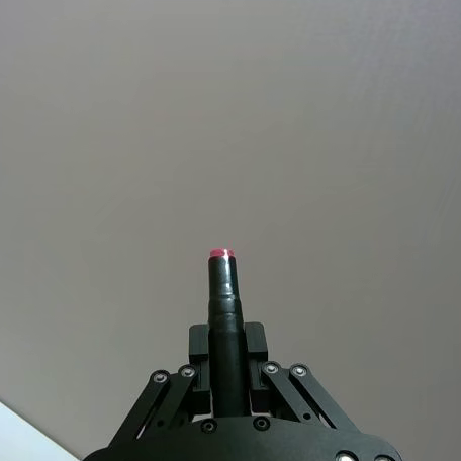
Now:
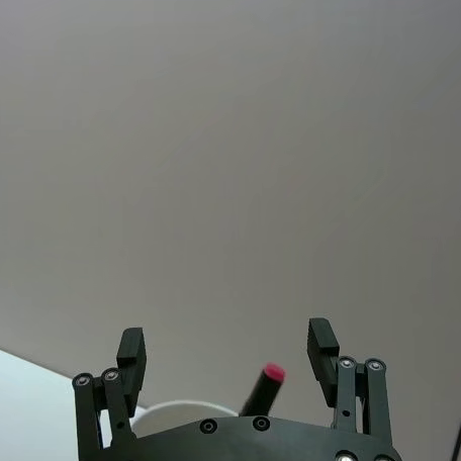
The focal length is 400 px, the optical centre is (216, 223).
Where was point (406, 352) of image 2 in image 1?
out of view
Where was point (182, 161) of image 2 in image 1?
[222, 185]
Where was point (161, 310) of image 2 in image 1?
[159, 363]
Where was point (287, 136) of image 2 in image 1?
[362, 179]
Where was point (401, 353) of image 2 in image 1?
out of view
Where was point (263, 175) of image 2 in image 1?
[322, 221]
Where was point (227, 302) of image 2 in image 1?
hidden
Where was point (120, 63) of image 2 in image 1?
[170, 58]
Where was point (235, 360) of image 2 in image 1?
hidden
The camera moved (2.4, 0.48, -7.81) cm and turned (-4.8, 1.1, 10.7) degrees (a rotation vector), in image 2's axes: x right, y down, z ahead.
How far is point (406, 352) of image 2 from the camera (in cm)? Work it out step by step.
Match in image 1: out of view, so can't triangulate
Depth ≈ 33.7 cm
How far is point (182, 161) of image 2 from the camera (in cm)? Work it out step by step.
Match in image 1: (222, 185)
Lens distortion: small
Without the rotation = (222, 185) rotated by (4.8, -1.1, -10.7) degrees = (204, 151)
Shift in x = 204 − 182 = 22 px
Pixels from centre = 204 − 216 = -12 px
Depth = (focal length × move right − pixels from centre × move ahead) ÷ shift = (400 × 2.4 − (-12) × (-7.81)) ÷ 22 = (960 − 93.72) ÷ 22 = 866.28 ÷ 22 = 39.4 cm
